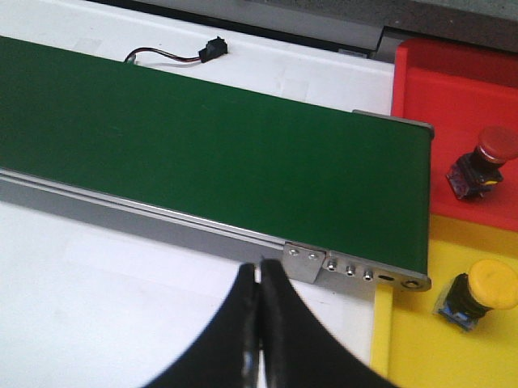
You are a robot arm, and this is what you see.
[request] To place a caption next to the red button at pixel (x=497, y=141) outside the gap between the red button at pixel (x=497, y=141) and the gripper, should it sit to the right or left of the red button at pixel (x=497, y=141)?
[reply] right
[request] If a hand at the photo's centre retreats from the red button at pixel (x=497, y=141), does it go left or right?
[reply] left
